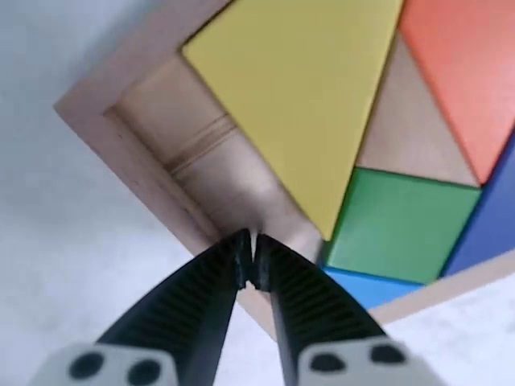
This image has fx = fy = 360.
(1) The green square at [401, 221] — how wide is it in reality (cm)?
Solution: Approximately 5.0 cm
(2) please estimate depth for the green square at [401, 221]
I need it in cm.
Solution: Approximately 14.5 cm
